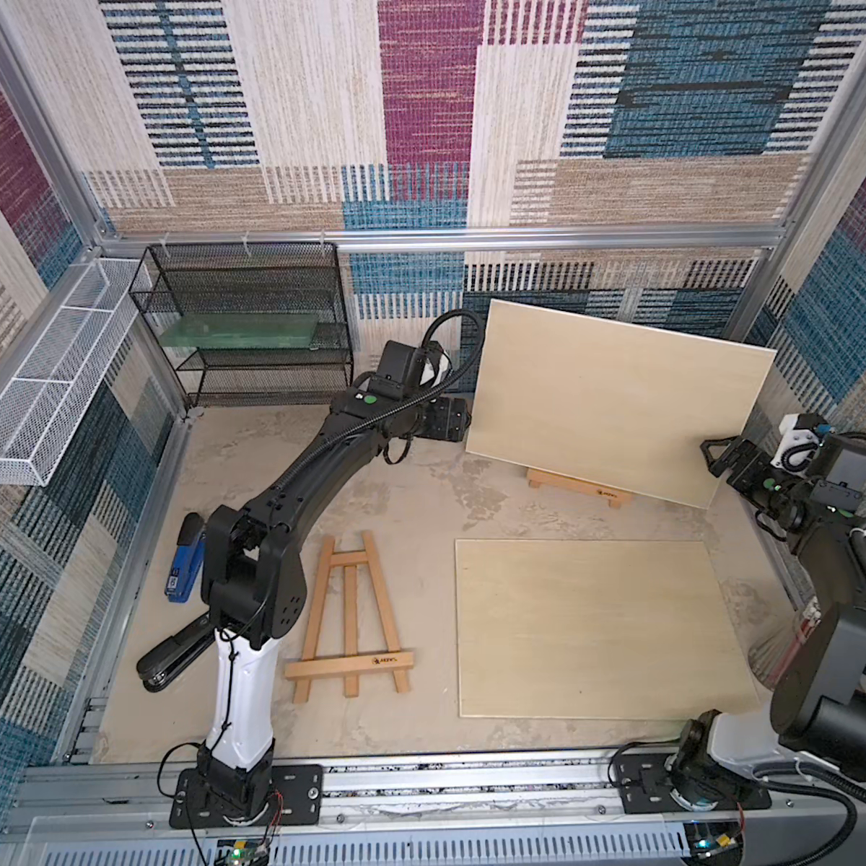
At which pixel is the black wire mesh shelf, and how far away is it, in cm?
(232, 320), 108.4 cm
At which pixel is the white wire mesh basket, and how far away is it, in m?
(27, 423), 0.732 m
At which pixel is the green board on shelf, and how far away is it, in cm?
(193, 329), 100.3 cm
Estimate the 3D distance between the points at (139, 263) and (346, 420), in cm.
53.3
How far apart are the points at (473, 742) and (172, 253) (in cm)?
92.6
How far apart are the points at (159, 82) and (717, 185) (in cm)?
87.6
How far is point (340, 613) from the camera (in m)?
0.917
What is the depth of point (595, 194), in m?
0.923
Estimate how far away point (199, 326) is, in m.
1.012
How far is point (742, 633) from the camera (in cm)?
88.3
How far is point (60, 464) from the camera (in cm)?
69.7
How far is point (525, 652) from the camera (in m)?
0.868
